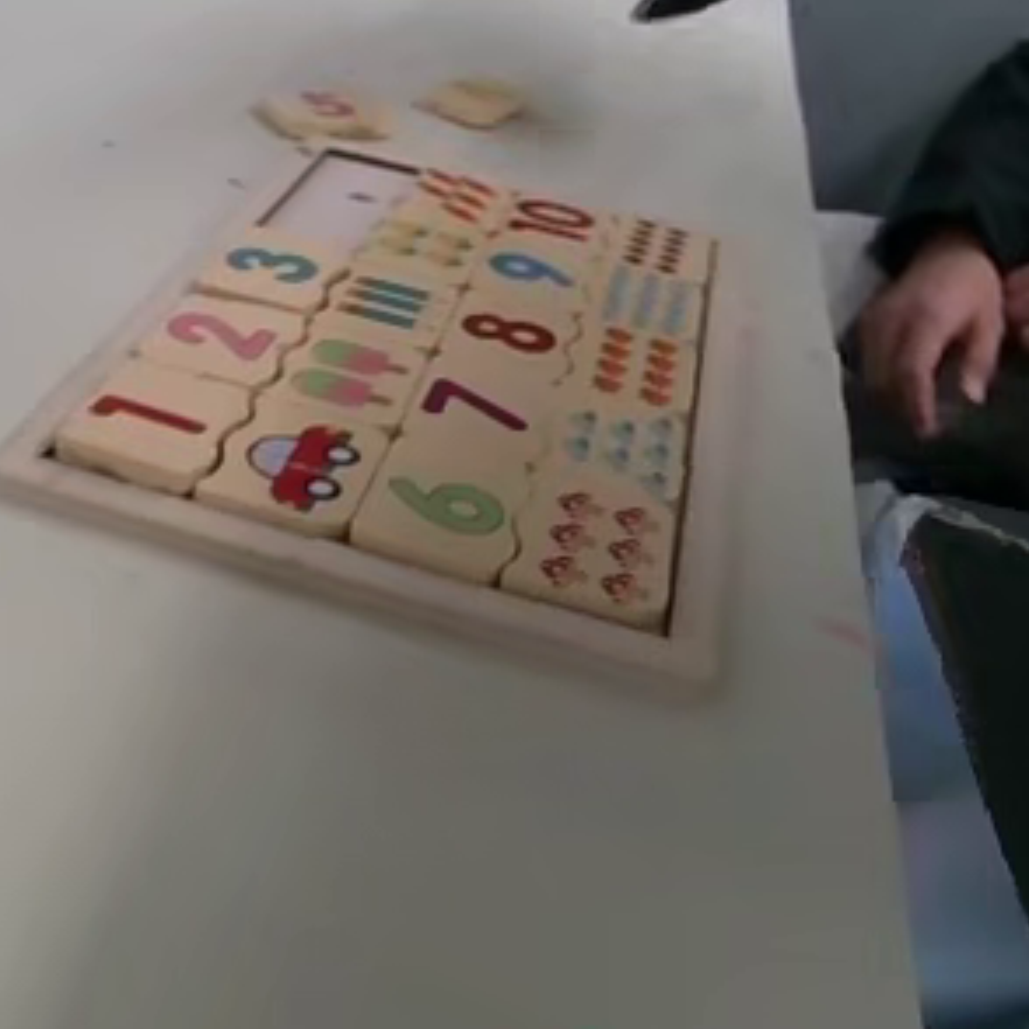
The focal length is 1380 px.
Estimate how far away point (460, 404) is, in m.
0.283
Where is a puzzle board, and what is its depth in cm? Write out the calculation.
Position in the image: (428, 393)
Endpoints: (138, 308), (727, 477)
Apparent size = sqrt((727 - 138)^2 + (477 - 308)^2) = 613 px
Real size ≈ 12.9 cm
Depth = focal length * real size / apparent size = 1380 * 12.9 / 613 = 29.0 cm
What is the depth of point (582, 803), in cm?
19.8
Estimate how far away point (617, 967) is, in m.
0.175
